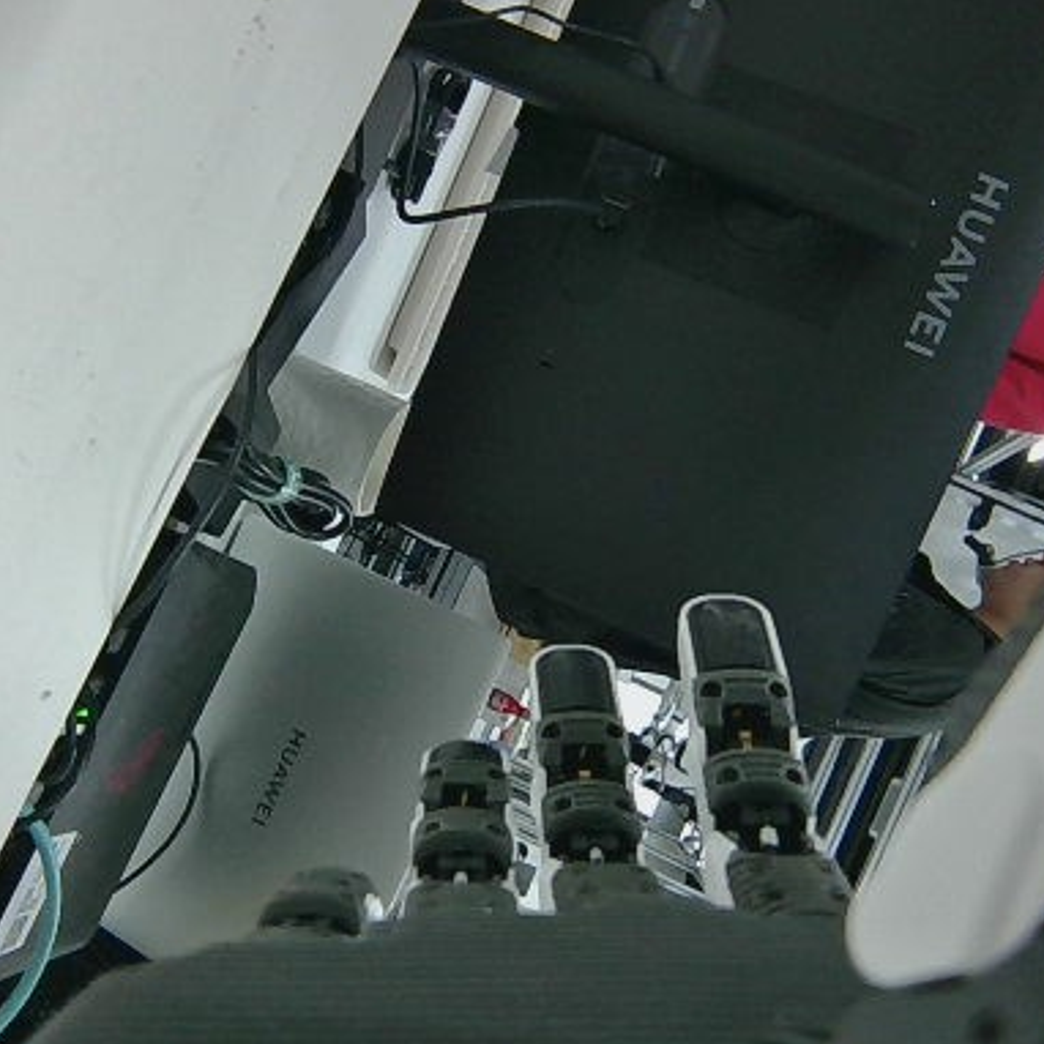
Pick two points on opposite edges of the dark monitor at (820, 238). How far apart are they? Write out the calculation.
Physical span ~ 31.3 cm
Edge pixels: (529, 108), (1018, 327)
Apparent span = sqrt((1018 - 529)**2 + (327 - 108)**2) = 536 px
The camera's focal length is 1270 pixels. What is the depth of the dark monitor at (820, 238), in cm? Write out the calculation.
Depth = focal length * physical span / apparent span = 1270 * 31.3 / 536 = 74.2 cm
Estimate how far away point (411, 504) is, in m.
0.801
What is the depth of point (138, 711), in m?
0.713
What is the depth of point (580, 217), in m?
0.762
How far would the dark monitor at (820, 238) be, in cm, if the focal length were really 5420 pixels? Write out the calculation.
Depth = focal length * physical span / apparent span = 5420 * 31.3 / 536 = 316.5 cm
